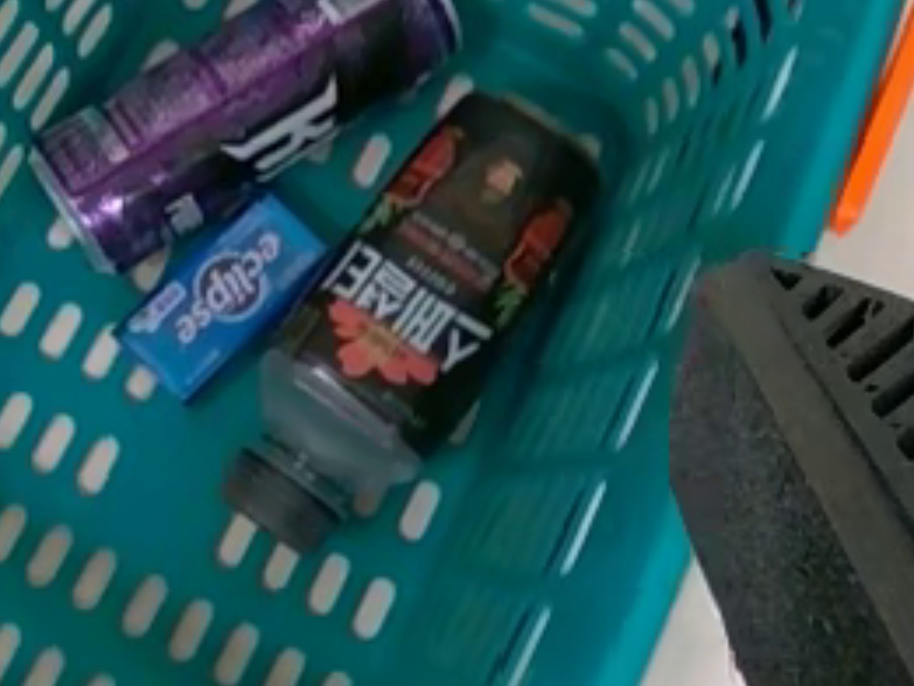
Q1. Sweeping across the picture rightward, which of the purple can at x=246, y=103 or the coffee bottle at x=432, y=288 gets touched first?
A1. The purple can

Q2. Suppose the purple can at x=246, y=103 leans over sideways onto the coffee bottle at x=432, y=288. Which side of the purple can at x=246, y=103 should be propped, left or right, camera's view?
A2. Right

